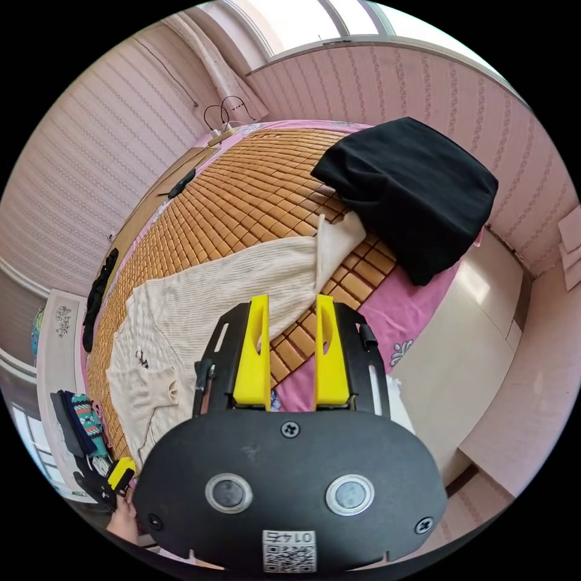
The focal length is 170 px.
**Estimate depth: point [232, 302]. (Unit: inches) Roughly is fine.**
approximately 10 in

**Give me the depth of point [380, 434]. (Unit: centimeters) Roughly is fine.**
approximately 4 cm

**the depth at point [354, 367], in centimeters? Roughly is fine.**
approximately 7 cm

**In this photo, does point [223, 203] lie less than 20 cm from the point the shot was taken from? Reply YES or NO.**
NO

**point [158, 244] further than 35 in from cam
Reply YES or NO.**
NO

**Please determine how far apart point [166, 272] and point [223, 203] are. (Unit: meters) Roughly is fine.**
approximately 0.21 m

